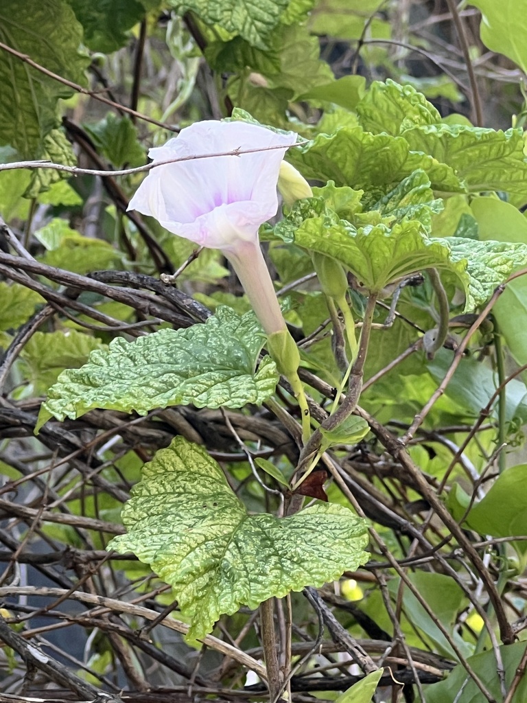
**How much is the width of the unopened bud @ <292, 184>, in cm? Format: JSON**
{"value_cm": 0.9}

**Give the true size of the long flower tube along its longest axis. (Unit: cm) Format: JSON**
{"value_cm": 10.0}

